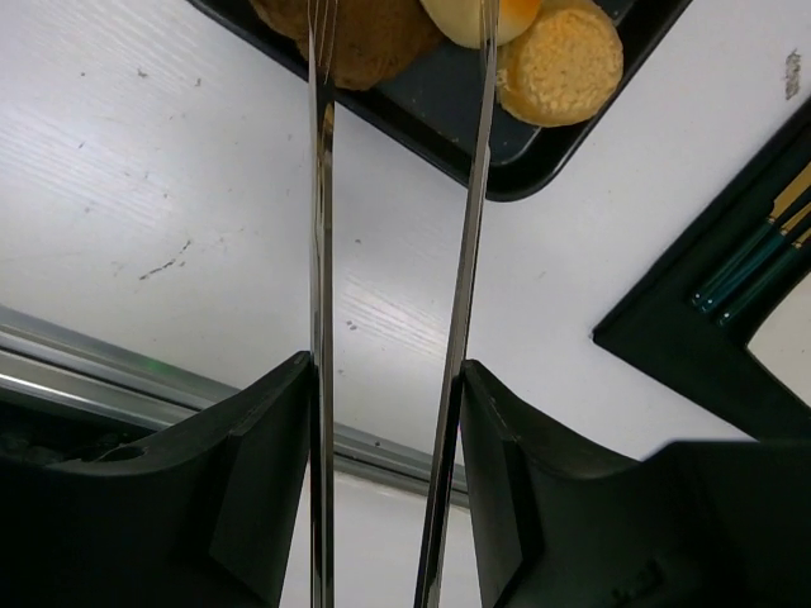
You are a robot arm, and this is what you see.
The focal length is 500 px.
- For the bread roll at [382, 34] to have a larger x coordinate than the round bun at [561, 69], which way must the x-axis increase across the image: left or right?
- Left
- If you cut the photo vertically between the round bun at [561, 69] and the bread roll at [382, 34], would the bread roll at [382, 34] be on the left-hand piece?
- Yes
